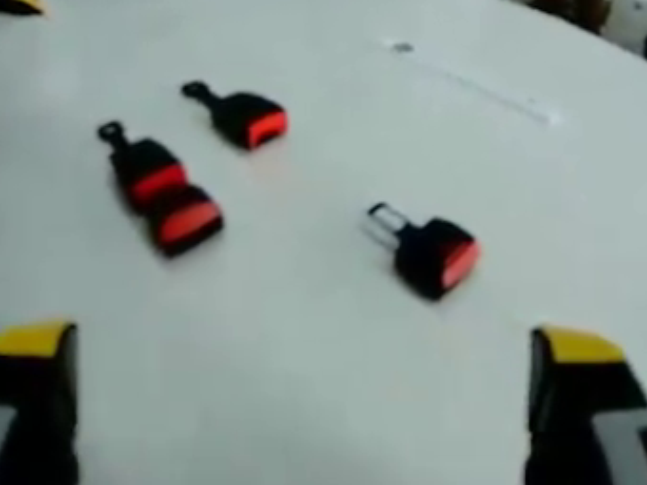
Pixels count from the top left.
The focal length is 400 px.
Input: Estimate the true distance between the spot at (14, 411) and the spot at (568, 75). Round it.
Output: Looks like 32 in.
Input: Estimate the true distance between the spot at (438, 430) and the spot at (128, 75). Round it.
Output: Looks like 21 in.
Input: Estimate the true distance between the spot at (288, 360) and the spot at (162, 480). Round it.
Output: Looks like 4 in.
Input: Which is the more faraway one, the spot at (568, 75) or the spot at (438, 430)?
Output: Probably the spot at (568, 75).
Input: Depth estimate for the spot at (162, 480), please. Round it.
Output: Roughly 7 in from the viewpoint.
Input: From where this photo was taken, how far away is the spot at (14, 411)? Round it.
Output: Maybe 3 in.
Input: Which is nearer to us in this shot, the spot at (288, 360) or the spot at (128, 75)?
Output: The spot at (288, 360) sits closer.
